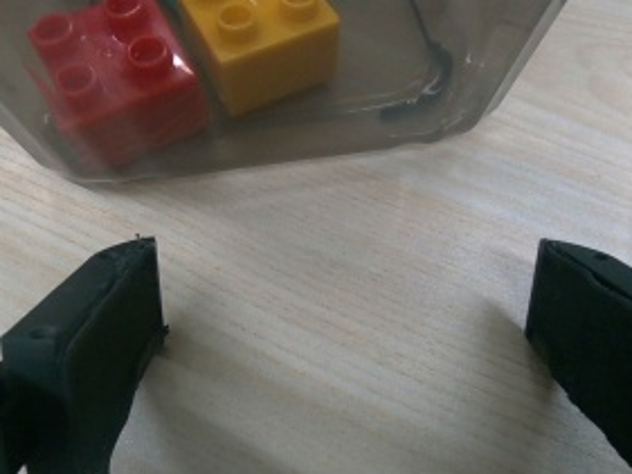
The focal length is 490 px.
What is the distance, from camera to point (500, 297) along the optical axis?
0.109 m

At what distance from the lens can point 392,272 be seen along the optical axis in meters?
0.111

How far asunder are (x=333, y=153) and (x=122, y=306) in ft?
0.232

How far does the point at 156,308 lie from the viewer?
87mm

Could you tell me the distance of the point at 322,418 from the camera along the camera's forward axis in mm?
95

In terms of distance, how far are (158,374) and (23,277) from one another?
0.040 m

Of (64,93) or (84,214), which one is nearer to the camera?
(64,93)

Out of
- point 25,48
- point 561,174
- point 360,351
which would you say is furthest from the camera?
point 561,174

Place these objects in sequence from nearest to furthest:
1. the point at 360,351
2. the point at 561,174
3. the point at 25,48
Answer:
the point at 25,48
the point at 360,351
the point at 561,174

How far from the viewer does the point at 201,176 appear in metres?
0.123

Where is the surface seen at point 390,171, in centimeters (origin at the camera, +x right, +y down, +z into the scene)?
(1.9, -1.6, 12.4)

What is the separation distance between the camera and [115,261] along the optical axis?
77 millimetres

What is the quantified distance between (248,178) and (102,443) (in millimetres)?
72

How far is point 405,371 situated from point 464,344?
0.014 metres

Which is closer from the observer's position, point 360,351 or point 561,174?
point 360,351

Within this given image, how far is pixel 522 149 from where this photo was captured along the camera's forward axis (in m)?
0.129

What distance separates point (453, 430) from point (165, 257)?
71mm

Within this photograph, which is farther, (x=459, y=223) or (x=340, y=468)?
(x=459, y=223)

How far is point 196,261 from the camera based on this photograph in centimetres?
11.1

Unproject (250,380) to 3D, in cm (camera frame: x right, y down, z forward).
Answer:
(-1.3, 2.9, 9.8)

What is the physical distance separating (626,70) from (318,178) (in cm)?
9.8

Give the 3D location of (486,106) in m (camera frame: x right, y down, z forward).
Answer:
(0.044, -0.033, 0.126)

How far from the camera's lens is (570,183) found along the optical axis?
124 mm
